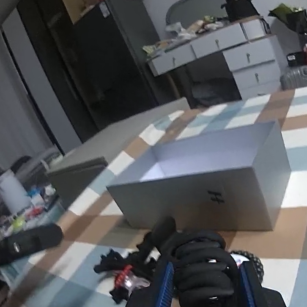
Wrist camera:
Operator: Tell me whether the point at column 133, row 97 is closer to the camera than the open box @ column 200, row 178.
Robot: no
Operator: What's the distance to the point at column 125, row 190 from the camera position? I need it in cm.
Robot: Looks like 28 centimetres.
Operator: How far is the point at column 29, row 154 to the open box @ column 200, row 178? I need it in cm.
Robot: It's about 351 centimetres.
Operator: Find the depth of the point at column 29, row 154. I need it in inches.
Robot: The point at column 29, row 154 sits about 128 inches away.
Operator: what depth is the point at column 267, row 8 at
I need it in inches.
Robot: It's roughly 68 inches from the lens.
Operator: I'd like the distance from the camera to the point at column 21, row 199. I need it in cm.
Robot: It's roughly 119 centimetres from the lens.
